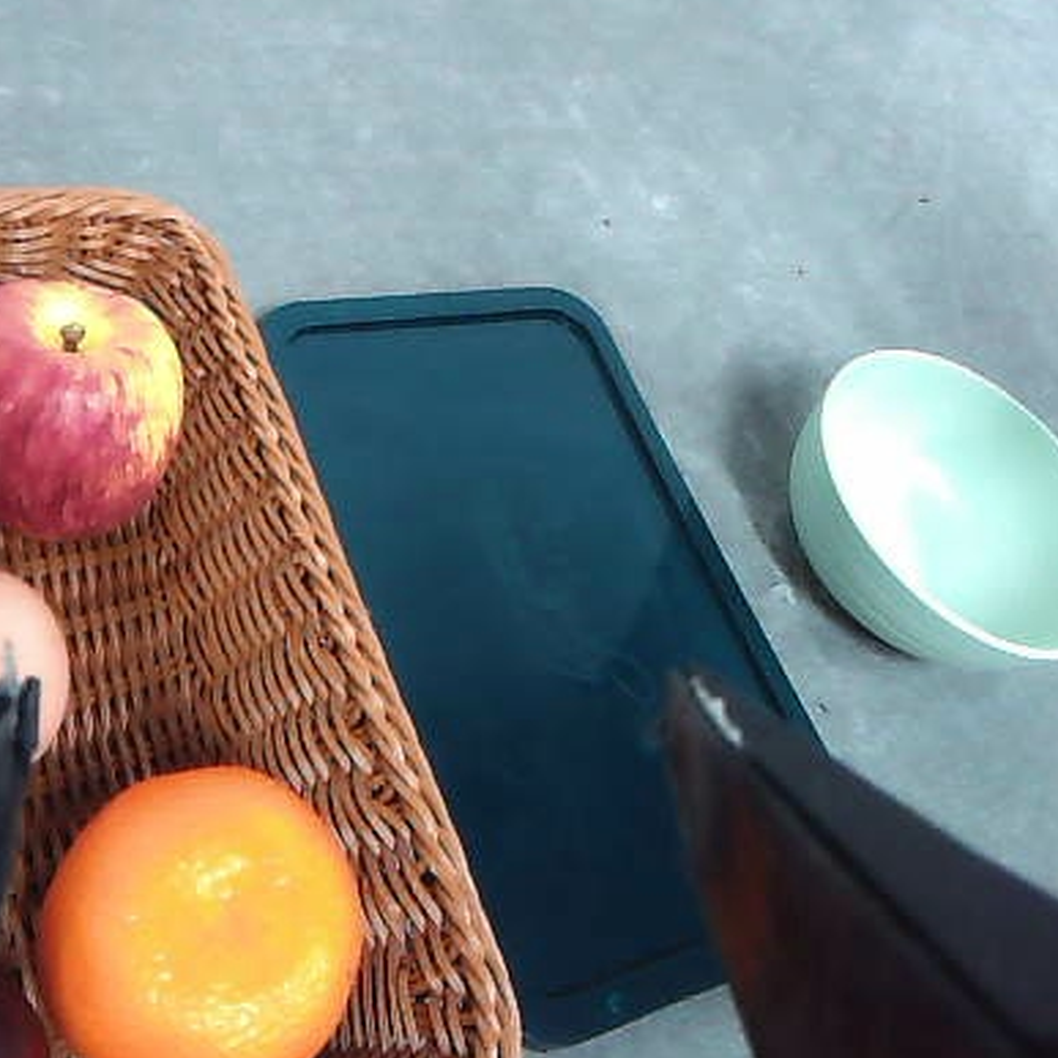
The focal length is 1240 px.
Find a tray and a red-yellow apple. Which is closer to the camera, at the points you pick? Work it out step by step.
Tray: at (531, 550), depth ≈ 46.4 cm
Red-yellow apple: at (64, 370), depth ≈ 34.0 cm
Depths: 34.0 < 46.4
Answer: red-yellow apple
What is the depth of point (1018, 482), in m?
0.56
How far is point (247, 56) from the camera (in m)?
0.57
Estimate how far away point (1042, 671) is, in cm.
53.0
